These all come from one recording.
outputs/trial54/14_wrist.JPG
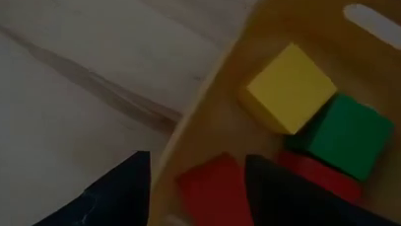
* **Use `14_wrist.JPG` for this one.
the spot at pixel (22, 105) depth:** 15.9 cm
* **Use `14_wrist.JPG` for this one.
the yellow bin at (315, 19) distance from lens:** 14.5 cm
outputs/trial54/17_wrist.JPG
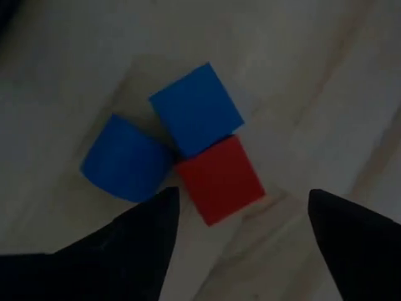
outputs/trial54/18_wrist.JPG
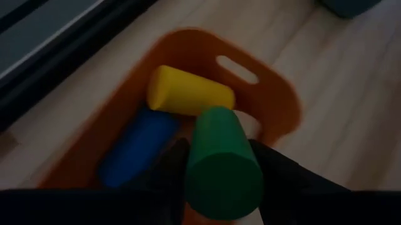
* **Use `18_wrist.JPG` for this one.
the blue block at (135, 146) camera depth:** 12.9 cm
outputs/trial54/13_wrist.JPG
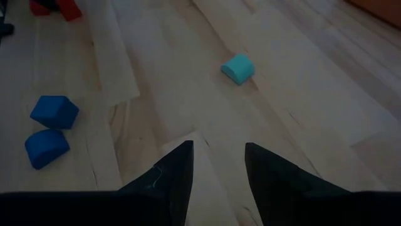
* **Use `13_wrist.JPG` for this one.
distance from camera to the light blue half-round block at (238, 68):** 25.6 cm
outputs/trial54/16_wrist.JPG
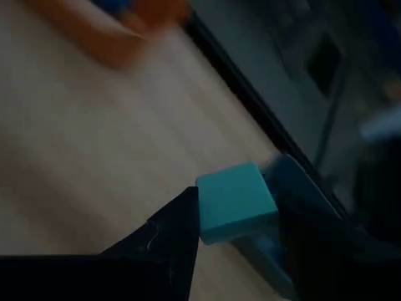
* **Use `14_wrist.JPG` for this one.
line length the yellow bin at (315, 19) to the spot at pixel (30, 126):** 14.9 cm
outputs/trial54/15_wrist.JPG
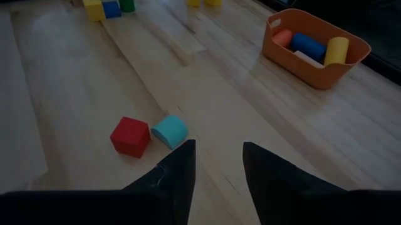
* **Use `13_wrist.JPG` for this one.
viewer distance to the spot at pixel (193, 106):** 25.3 cm
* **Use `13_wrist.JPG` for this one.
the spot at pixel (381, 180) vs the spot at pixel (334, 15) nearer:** the spot at pixel (381, 180)
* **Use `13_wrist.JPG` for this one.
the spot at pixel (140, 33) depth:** 33.1 cm
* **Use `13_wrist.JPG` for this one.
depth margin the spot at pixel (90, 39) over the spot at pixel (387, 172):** 14.0 cm
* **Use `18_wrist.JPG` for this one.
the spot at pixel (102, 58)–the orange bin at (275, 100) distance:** 14.7 cm
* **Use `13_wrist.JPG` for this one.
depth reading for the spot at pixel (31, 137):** 22.4 cm
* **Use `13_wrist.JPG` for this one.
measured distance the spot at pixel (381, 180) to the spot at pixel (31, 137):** 36.3 cm
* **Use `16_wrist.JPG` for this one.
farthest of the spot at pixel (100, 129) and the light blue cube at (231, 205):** the spot at pixel (100, 129)
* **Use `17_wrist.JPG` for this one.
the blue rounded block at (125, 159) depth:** 12.6 cm
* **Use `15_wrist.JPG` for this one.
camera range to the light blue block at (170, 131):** 23.7 cm
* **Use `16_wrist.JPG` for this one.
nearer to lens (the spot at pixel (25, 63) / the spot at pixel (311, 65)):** the spot at pixel (25, 63)
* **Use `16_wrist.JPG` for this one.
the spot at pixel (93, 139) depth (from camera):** 23.0 cm
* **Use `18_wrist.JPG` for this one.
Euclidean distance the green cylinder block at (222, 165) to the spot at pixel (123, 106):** 7.9 cm
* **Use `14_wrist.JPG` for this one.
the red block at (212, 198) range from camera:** 14.8 cm
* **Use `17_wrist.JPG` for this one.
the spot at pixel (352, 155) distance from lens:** 15.4 cm
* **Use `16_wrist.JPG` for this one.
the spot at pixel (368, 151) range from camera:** 268.9 cm
